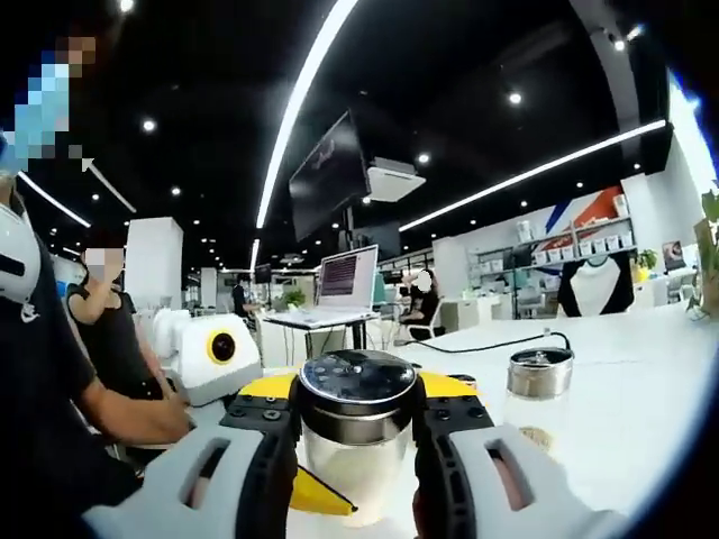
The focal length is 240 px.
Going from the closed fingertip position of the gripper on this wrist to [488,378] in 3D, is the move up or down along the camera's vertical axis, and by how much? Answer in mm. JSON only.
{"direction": "down", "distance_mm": 153}

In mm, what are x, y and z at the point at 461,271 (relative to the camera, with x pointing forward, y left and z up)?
(5527, -2586, -47)

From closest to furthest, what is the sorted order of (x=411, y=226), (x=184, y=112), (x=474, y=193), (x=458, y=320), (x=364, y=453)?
1. (x=364, y=453)
2. (x=184, y=112)
3. (x=458, y=320)
4. (x=474, y=193)
5. (x=411, y=226)

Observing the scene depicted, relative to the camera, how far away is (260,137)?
2.511 metres

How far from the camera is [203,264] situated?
5431 mm

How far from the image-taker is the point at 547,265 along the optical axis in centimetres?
373.5

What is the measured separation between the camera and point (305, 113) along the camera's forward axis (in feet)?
7.673

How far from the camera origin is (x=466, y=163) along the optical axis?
3.295m

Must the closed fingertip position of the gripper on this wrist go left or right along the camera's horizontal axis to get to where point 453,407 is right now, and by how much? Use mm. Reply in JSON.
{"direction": "right", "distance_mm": 24}

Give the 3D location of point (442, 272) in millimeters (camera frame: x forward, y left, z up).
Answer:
(5784, -2156, -76)

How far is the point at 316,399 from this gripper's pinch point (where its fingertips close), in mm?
53

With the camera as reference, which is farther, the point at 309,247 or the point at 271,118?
the point at 309,247

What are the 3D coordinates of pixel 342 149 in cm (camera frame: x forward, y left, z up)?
(76.0, 5.4, 42.0)

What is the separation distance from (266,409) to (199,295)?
22.528 feet

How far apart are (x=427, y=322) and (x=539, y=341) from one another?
1966 millimetres

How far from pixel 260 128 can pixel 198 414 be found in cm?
308.1

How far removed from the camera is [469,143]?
110.88 inches

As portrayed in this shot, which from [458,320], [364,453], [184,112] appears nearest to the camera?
[364,453]

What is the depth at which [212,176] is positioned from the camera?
3.142 m

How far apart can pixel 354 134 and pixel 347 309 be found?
0.612 m

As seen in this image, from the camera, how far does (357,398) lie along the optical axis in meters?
0.081

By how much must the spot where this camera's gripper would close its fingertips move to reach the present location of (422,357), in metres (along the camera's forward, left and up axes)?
(0.464, -0.165, -0.183)

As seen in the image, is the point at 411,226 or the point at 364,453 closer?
the point at 364,453

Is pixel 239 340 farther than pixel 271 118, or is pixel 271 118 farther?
pixel 271 118

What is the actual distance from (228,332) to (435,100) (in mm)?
2972

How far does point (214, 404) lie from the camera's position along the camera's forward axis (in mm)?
128

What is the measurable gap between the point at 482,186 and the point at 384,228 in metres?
3.047
